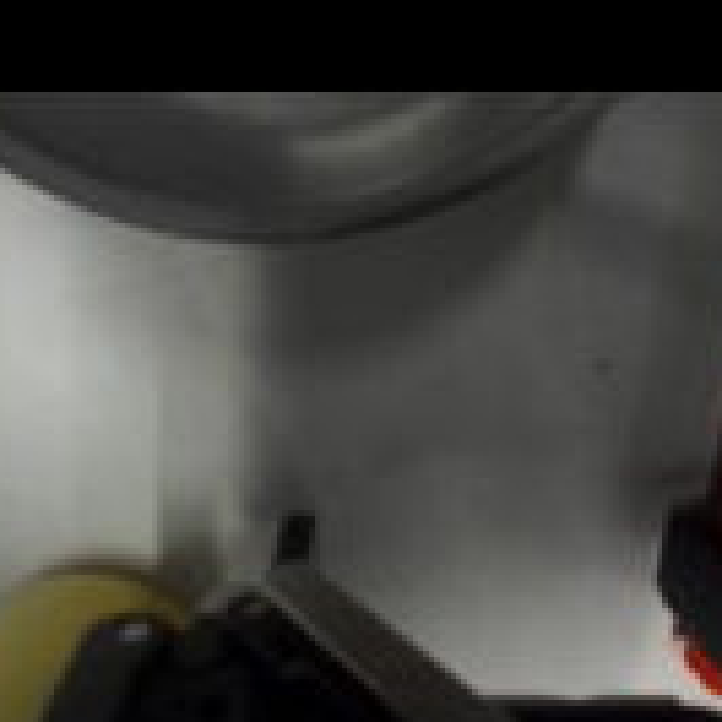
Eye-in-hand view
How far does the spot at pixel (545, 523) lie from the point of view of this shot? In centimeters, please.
14.9 centimeters
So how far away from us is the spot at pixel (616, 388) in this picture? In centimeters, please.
14.2 centimeters
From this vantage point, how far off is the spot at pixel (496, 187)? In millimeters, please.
134 millimeters
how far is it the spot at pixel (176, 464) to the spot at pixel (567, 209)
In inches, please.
3.9 inches
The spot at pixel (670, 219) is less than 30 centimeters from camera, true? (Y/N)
Y
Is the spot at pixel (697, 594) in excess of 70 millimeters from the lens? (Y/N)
Y
